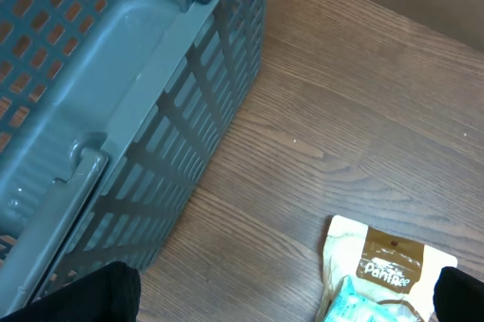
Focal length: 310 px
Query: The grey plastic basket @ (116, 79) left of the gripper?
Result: Yep.
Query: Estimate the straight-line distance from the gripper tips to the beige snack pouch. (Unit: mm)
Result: 298 mm.
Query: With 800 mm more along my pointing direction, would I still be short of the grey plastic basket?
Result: Nope.
